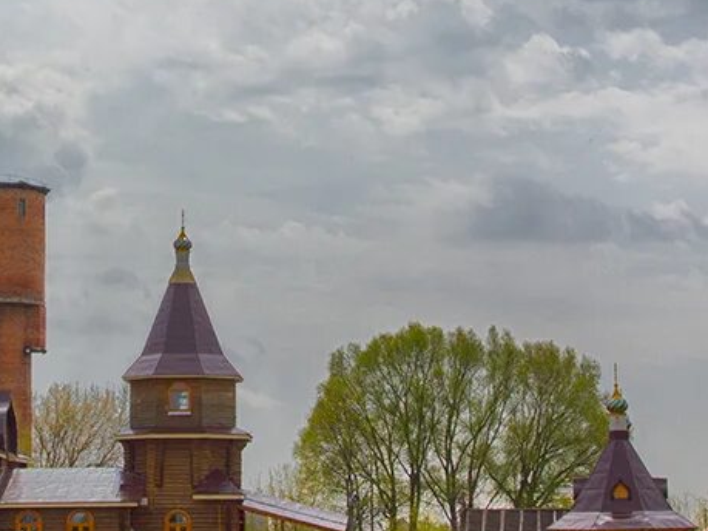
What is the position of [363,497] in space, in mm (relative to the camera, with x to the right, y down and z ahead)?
(316, 9199, 73006)

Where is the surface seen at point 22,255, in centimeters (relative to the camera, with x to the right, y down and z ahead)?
(-1369, -40, 7456)

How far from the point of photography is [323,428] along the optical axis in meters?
73.3

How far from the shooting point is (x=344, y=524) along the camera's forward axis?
6199 cm

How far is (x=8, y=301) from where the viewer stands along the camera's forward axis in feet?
241

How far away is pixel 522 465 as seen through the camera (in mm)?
73243

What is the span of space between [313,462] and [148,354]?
14.7 m

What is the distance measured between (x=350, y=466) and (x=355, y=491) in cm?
99

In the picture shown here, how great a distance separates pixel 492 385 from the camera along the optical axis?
73437 mm

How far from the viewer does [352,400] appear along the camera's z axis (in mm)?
72754

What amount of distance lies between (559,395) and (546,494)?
3926 millimetres

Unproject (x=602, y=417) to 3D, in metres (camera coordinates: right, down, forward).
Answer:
(9.77, 6.03, 74.10)

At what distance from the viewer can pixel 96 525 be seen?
2331 inches

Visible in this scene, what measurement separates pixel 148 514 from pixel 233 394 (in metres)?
4.91

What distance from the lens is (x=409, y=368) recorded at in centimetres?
7283

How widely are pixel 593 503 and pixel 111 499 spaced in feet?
50.2

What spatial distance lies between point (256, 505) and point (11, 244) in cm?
1969

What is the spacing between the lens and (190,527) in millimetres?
59275
